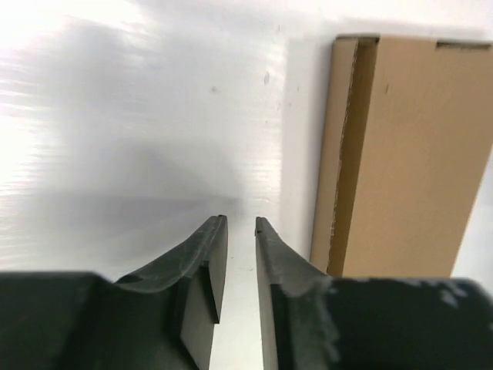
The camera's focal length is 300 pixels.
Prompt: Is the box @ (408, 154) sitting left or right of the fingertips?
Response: Right

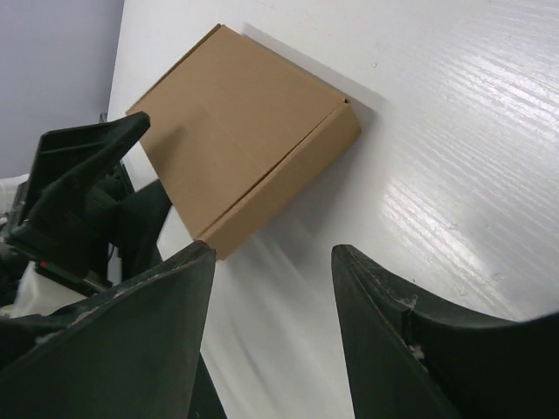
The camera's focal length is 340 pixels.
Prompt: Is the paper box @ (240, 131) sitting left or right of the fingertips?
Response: Left

